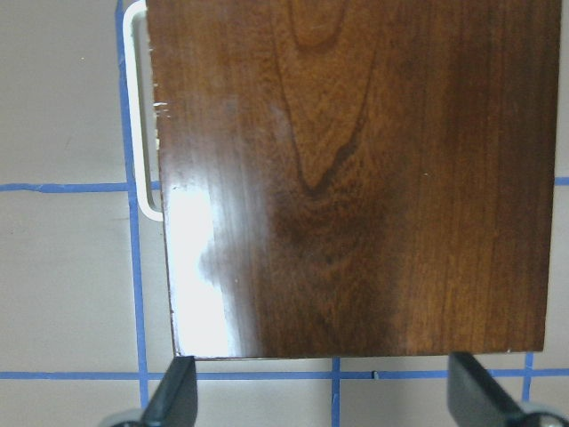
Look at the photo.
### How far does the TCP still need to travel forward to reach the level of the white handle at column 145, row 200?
About 174 mm

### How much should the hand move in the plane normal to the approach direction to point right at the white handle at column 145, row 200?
126 mm to the left, then 50 mm up

